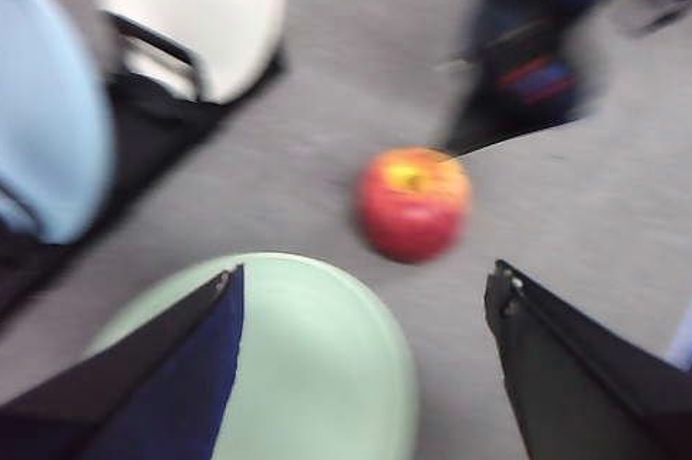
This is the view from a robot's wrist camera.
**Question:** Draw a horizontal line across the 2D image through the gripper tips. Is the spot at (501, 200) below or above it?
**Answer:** above

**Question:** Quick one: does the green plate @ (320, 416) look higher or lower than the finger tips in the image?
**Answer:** lower

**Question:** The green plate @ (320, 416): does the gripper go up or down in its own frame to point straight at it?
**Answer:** down

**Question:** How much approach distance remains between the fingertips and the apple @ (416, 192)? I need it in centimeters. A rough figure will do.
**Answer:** 26cm

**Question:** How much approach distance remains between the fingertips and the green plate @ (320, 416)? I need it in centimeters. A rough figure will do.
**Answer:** 20cm

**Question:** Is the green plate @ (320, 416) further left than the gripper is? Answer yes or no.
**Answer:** yes

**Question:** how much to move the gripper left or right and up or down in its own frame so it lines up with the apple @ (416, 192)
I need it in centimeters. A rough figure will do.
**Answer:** 3cm to the right, 9cm down

